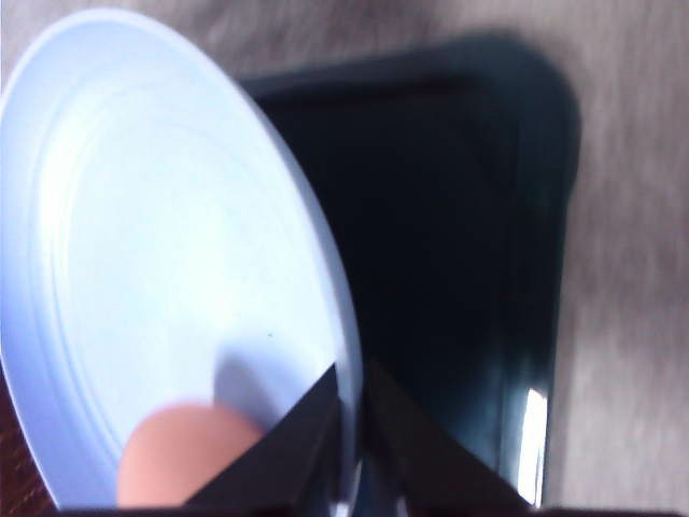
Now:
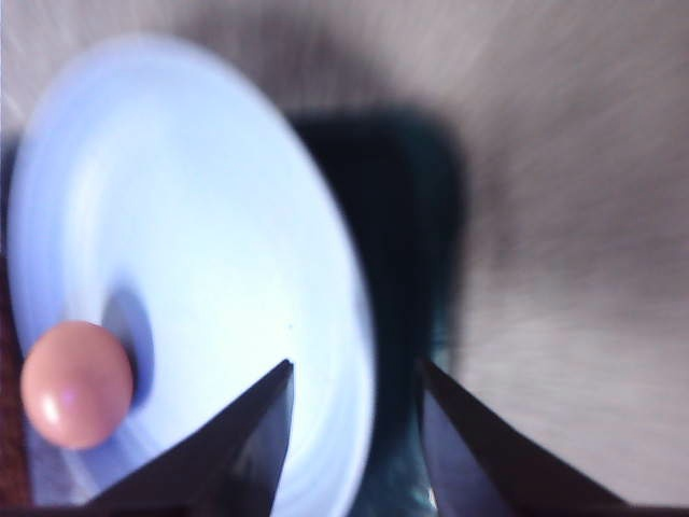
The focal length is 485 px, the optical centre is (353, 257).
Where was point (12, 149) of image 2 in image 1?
hidden
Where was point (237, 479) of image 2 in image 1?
on the gripper
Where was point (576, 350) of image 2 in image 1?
out of view
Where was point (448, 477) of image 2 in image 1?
on the gripper
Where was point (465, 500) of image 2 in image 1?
on the gripper
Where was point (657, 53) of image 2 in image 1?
out of view
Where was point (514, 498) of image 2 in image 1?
on the gripper
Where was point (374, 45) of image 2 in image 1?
out of view
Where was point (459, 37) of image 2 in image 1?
out of view
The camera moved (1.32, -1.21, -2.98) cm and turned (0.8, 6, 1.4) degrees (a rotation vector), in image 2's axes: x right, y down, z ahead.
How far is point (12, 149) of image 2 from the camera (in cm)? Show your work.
In image 1: hidden, so can't triangulate
Estimated depth ≈ 27.1 cm
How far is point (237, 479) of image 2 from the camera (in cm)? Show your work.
In image 1: it moves with the camera, so can't triangulate
Estimated depth ≈ 7.6 cm
